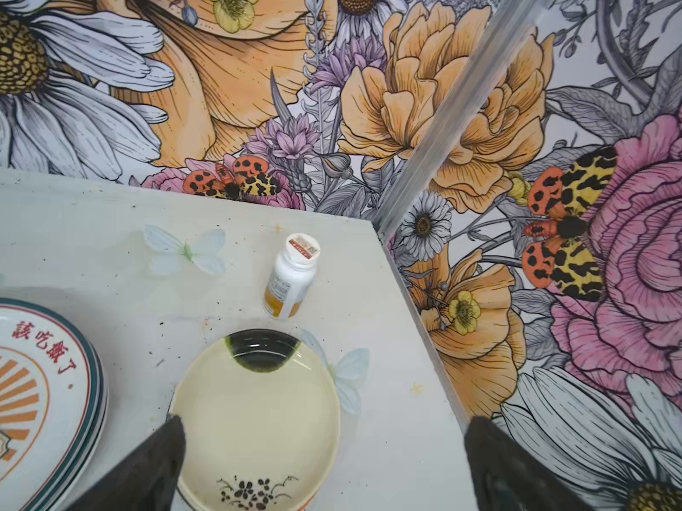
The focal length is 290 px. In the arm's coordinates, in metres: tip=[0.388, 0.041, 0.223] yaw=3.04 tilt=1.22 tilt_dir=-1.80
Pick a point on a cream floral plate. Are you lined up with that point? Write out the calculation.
Cream floral plate: pixel (255, 403)
Where the gripper would land if lowered vertically: (241, 498)
Error right in the image: about 0.001 m
Error up in the image: about 0.069 m
Image right, in the arm's axes = (cos(yaw), sin(yaw)) = (cos(3.04), sin(3.04)) = (-0.995, 0.101)
Image up, in the arm's axes = (-sin(yaw), cos(yaw)) = (-0.101, -0.995)
Move = error right * image right + error up * image up = 0.001 * (-0.995, 0.101) + 0.069 * (-0.101, -0.995) = (-0.008, -0.069) m
Target = tip + move = (0.388, 0.041) + (-0.008, -0.069) = (0.380, -0.028) m
Length of the move = sqrt((-0.008)^2 + (-0.069)^2) = 0.069 m
Lined up (within 0.02 m)? 0.069 >= 0.02, so no
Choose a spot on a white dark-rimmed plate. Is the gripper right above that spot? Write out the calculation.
White dark-rimmed plate: pixel (14, 375)
Where the gripper would land if lowered vertically: (241, 498)
Error right in the image: about -0.192 m
Error up in the image: about 0.071 m
Image right, in the arm's axes = (cos(yaw), sin(yaw)) = (cos(3.04), sin(3.04)) = (-0.995, 0.101)
Image up, in the arm's axes = (-sin(yaw), cos(yaw)) = (-0.101, -0.995)
Move = error right * image right + error up * image up = -0.192 * (-0.995, 0.101) + 0.071 * (-0.101, -0.995) = (0.184, -0.090) m
Target = tip + move = (0.388, 0.041) + (0.184, -0.090) = (0.572, -0.049) m
Length of the move = sqrt(0.184^2 + (-0.090)^2) = 0.205 m
Lined up (within 0.02 m)? 0.205 >= 0.02, so no
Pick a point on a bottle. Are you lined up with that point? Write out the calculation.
Bottle: pixel (296, 265)
Where the gripper would land if lowered vertically: (241, 498)
Error right in the image: about 0.013 m
Error up in the image: about 0.183 m
Image right, in the arm's axes = (cos(yaw), sin(yaw)) = (cos(3.04), sin(3.04)) = (-0.995, 0.101)
Image up, in the arm's axes = (-sin(yaw), cos(yaw)) = (-0.101, -0.995)
Move = error right * image right + error up * image up = 0.013 * (-0.995, 0.101) + 0.183 * (-0.101, -0.995) = (-0.031, -0.181) m
Target = tip + move = (0.388, 0.041) + (-0.031, -0.181) = (0.357, -0.140) m
Length of the move = sqrt((-0.031)^2 + (-0.181)^2) = 0.184 m
Lined up (within 0.02 m)? 0.184 >= 0.02, so no
